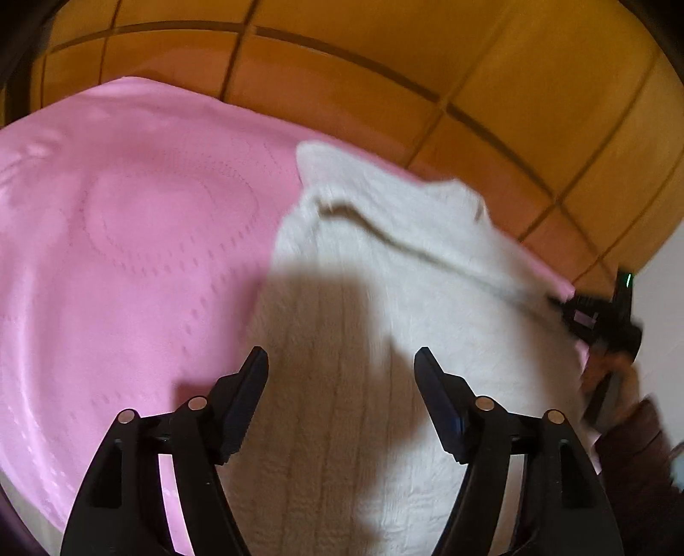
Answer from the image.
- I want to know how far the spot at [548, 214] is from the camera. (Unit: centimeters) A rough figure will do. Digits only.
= 49
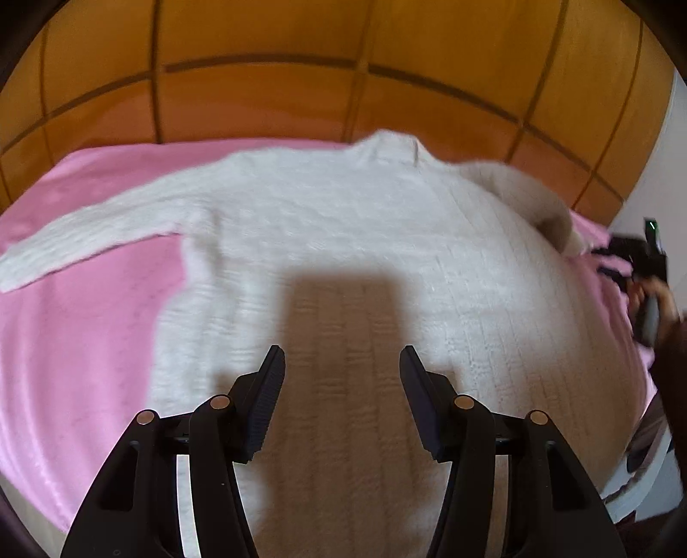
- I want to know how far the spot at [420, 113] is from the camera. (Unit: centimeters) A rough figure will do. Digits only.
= 43
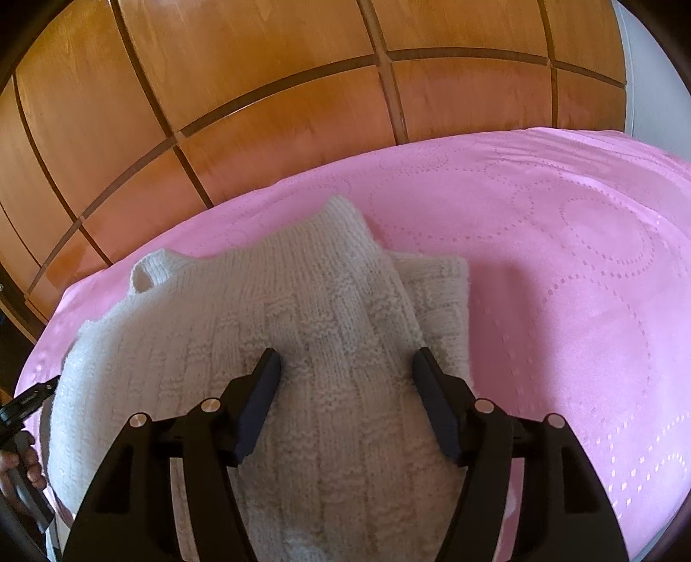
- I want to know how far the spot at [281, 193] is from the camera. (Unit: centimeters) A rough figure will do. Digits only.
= 37
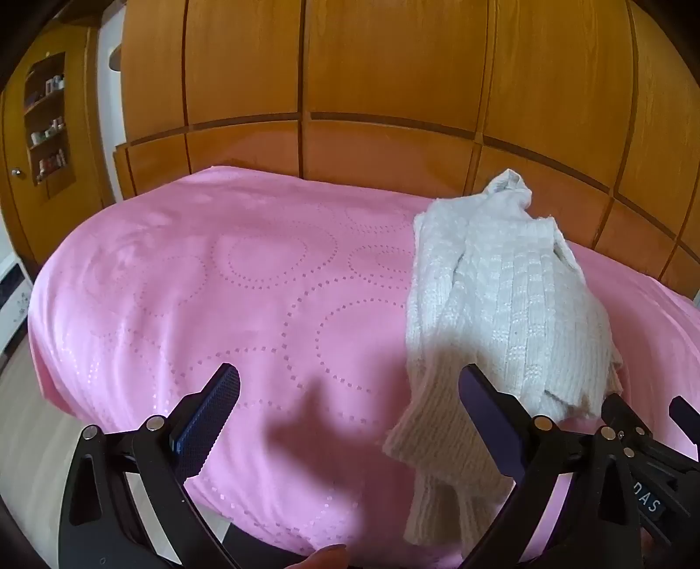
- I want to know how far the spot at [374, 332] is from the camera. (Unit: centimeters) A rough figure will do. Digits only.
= 24
